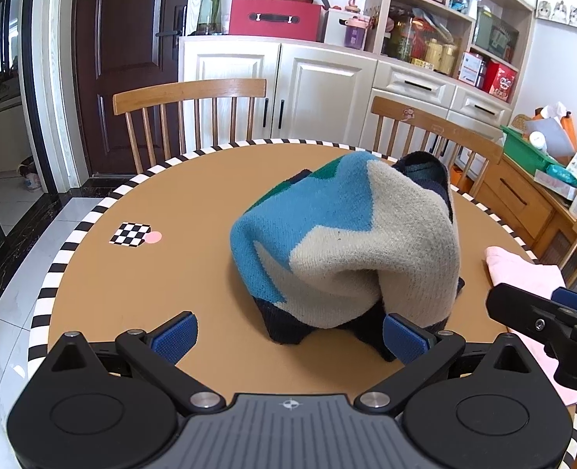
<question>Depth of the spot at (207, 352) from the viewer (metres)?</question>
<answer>0.268 metres</answer>
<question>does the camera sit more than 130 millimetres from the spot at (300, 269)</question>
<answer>yes</answer>
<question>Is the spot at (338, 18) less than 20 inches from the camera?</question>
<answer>no</answer>
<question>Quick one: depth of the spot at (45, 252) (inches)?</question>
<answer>52.7 inches</answer>
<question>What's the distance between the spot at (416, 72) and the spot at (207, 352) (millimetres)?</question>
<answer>1364 millimetres</answer>
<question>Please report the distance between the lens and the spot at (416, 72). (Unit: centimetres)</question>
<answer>108.3 centimetres</answer>
